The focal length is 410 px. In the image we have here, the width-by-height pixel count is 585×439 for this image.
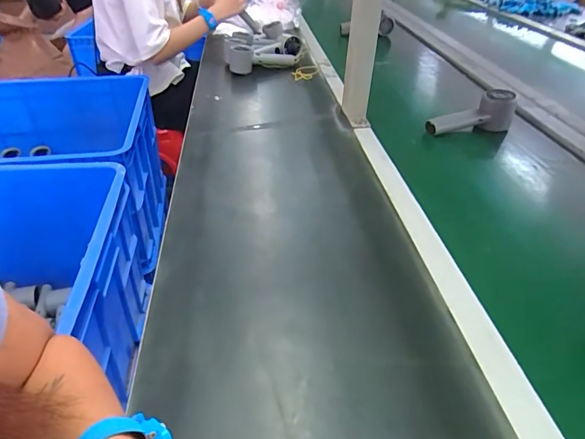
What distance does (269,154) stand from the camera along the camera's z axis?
69.0 centimetres

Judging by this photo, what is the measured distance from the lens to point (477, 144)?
73.9 centimetres

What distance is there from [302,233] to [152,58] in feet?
3.048

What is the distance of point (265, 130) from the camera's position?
2.483ft

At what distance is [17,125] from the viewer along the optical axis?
3.874ft

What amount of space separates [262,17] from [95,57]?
0.587 meters

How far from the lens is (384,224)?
51.4 cm

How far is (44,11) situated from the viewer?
2097 mm

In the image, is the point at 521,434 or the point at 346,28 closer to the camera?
the point at 521,434

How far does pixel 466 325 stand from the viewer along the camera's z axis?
1.314 ft

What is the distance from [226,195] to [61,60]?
217.5cm

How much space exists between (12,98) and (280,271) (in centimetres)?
114.8

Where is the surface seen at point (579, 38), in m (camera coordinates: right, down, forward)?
(0.878, -0.554, 1.303)

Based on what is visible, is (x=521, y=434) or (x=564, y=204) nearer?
(x=521, y=434)

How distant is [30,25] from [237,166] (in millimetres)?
2225

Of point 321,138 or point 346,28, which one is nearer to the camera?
point 321,138

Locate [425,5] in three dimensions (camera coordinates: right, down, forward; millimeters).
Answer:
(673, -1081, 2101)

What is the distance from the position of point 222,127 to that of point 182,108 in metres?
0.581

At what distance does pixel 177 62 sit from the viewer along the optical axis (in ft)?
4.416

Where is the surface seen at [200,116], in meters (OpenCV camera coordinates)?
(-0.194, -0.215, 0.839)

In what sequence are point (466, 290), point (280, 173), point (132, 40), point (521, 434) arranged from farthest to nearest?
1. point (132, 40)
2. point (280, 173)
3. point (466, 290)
4. point (521, 434)

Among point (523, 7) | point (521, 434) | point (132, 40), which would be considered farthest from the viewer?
point (523, 7)

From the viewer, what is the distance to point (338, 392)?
0.352m
